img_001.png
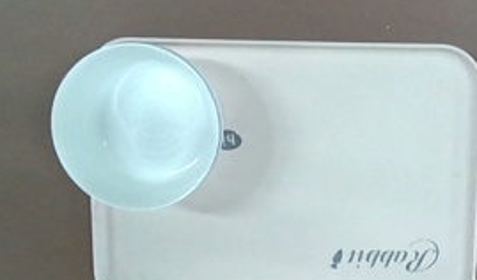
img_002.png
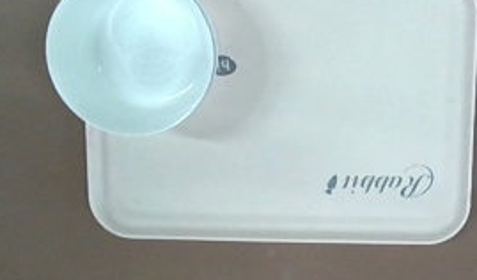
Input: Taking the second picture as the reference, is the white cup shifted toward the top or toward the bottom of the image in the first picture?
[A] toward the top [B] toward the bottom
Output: [B]
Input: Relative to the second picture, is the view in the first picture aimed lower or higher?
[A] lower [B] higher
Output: [B]
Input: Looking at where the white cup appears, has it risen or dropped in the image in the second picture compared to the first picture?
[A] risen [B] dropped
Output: [A]
